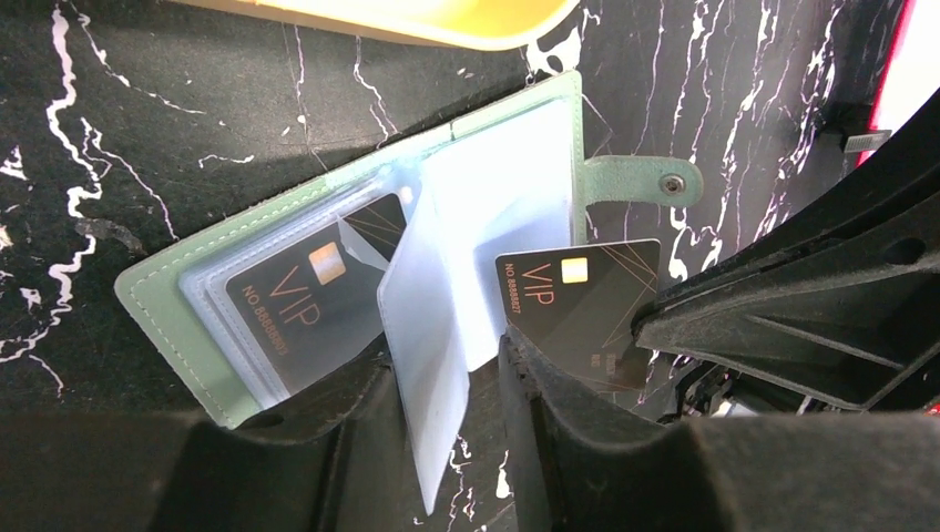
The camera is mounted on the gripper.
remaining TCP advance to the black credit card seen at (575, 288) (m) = 0.019
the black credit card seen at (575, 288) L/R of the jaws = right
